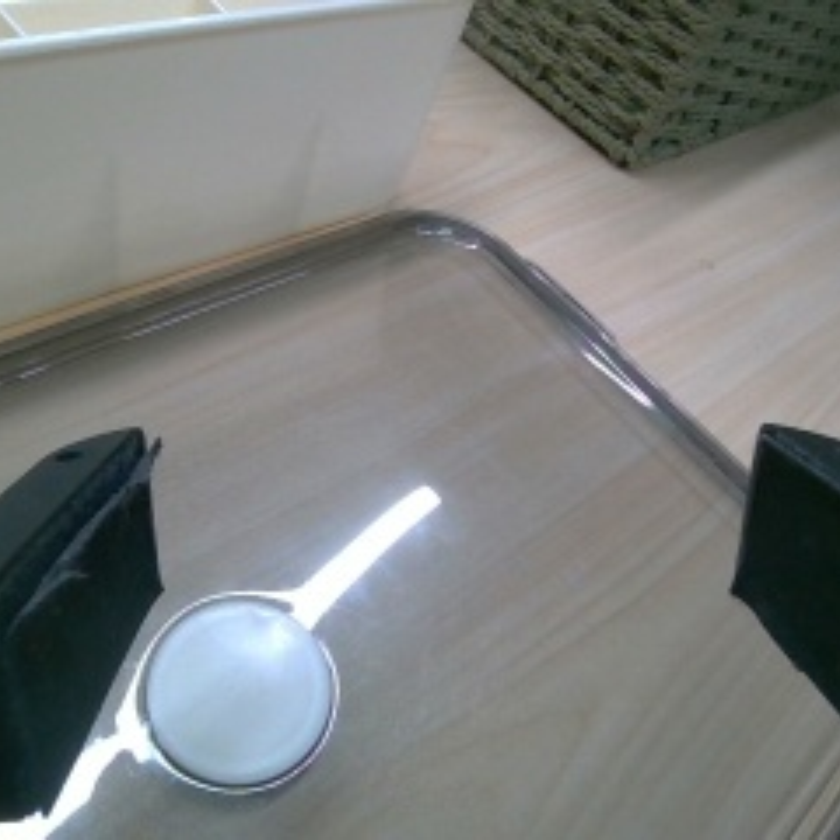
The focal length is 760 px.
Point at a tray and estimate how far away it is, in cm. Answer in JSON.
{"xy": [365, 376], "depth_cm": 20.9}
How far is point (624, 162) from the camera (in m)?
0.304
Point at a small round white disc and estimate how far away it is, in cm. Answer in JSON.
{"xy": [236, 680], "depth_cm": 14.6}
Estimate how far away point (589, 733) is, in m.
0.162
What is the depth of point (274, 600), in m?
0.164
